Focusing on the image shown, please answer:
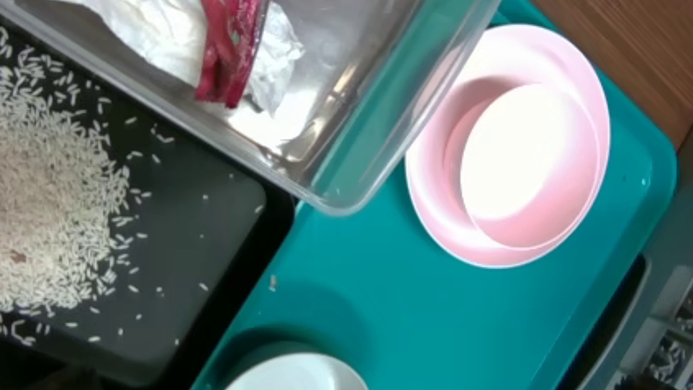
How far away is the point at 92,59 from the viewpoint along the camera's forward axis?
10.22 inches

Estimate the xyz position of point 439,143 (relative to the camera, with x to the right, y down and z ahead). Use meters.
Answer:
(0.070, -0.039, 0.398)

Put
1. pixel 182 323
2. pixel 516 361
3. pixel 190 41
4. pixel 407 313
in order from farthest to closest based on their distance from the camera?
pixel 516 361 → pixel 407 313 → pixel 182 323 → pixel 190 41

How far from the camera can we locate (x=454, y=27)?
0.979 ft

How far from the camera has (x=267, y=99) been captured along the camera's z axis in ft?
1.087

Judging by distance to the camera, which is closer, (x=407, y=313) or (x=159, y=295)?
(x=159, y=295)

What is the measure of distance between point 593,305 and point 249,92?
0.366 m

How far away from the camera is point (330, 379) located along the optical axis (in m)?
0.403

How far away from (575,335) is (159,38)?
42.4 centimetres

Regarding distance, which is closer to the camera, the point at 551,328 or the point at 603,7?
the point at 603,7

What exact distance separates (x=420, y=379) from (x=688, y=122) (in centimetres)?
34.7

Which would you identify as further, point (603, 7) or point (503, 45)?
point (603, 7)

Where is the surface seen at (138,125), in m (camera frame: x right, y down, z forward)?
(-0.130, -0.044, 0.338)

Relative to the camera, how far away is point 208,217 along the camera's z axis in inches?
14.28

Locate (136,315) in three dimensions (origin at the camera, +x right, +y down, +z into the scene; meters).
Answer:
(-0.141, 0.081, 0.360)

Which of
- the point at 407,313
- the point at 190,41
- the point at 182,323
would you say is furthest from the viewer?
the point at 407,313

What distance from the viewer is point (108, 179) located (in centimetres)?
33.8

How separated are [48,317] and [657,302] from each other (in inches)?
18.58

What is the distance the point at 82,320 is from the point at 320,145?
0.194 metres

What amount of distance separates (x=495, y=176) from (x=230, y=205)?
0.683ft

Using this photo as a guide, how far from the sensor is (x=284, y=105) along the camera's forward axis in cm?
35.7

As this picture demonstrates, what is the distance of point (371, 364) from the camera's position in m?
0.425

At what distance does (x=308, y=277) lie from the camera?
0.394 meters
